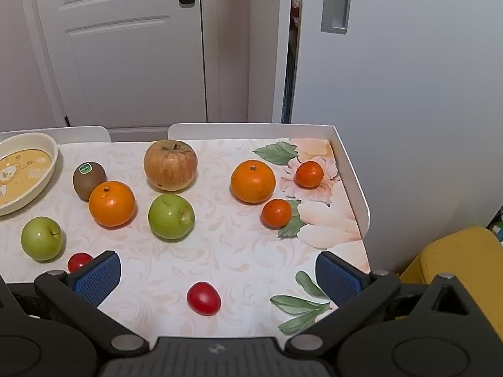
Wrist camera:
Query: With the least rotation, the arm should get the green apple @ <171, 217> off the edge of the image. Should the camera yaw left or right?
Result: right
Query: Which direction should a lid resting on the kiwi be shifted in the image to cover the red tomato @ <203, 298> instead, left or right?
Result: right
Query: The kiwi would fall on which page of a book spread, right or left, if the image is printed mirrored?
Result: right
